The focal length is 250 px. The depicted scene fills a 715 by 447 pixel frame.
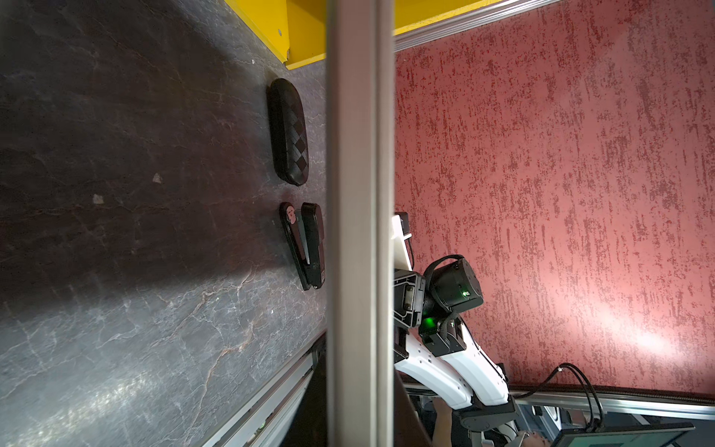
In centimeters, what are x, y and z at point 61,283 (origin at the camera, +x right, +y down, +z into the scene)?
(-19.0, 3.7, 16.2)

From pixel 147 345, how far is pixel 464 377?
0.456m

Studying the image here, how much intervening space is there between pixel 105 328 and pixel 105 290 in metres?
0.025

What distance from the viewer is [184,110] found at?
0.855 ft

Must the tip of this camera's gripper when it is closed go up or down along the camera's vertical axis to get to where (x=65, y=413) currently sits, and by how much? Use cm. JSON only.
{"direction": "down", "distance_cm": 6.3}

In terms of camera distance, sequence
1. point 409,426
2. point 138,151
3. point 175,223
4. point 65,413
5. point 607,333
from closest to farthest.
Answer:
point 409,426 < point 65,413 < point 138,151 < point 175,223 < point 607,333

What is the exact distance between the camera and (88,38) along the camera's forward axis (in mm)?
189

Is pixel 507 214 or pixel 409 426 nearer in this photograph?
pixel 409 426

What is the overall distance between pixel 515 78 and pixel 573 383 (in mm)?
815

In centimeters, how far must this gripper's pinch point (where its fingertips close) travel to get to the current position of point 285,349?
33.7

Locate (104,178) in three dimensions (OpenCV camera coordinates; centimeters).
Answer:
(-19.0, -3.1, 19.0)

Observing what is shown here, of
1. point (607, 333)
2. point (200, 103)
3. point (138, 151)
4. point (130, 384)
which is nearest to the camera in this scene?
point (130, 384)

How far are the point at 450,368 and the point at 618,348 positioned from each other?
1.793 ft

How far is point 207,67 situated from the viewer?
294 mm

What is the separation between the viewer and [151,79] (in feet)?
0.759

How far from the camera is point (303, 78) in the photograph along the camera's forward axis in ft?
1.757

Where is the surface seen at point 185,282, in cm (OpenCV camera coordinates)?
(-16.4, 5.5, 24.3)

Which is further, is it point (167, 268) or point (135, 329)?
point (167, 268)

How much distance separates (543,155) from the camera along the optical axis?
709 mm

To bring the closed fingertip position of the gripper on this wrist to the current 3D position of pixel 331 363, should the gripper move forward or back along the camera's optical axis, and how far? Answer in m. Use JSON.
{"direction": "back", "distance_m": 0.042}

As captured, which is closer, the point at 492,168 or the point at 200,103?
the point at 200,103

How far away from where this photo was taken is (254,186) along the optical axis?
35.5 centimetres

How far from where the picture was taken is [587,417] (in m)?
0.655

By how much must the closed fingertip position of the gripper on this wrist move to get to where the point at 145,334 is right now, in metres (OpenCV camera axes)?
(-0.173, 0.036, 0.110)

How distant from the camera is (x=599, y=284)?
2.201 ft

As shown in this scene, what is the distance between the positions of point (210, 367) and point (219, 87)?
30.2cm

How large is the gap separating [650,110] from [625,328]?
0.529 meters
